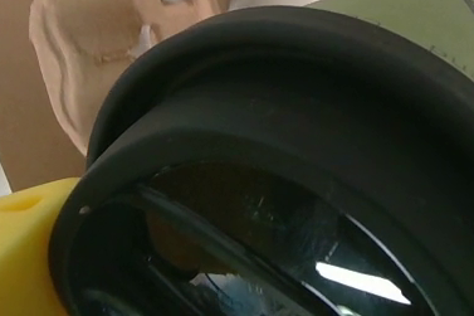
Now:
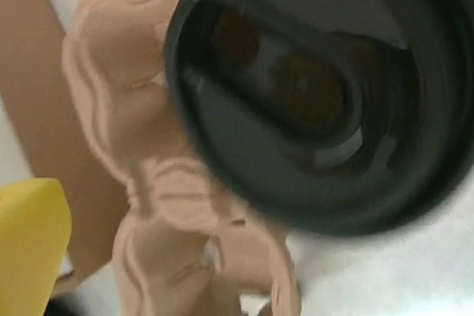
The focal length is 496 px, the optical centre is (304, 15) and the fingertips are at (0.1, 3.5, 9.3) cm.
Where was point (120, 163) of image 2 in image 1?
[87, 140]
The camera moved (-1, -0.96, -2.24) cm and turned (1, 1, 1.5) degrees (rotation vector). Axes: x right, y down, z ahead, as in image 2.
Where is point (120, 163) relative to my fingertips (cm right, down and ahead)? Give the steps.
Same point in image 1: (87, 140)
Lens distortion: small
Without the rotation = (87, 140) rotated by (-1, -1, -1.5) degrees = (79, 156)
Disparity in x = 79 − 120 = -41 px
Pixels from centre = 79 − 304 = -225 px
Depth = (focal length × move right − pixels from centre × move ahead) ÷ disparity = (496 × (-1) − (-225) × (-2.24)) ÷ (-41) = (-496 − 504) ÷ (-41) = -1000 ÷ (-41) = 24.4 cm
Right of the camera = (x − centre x) × depth ÷ focal length = (120 − 304) × 24.4 ÷ 496 = -9.1 cm
Down from the camera = (y − centre y) × depth ÷ focal length = (163 − 15) × 24.4 ÷ 496 = 7.3 cm
Offset = (right, down, depth) − fingertips = (-9.1, 7.3, 24.4) − (0.1, 3.5, 9.3) = (-9.2, 3.8, 15.1) cm
Is that point where the fingertips would close? no
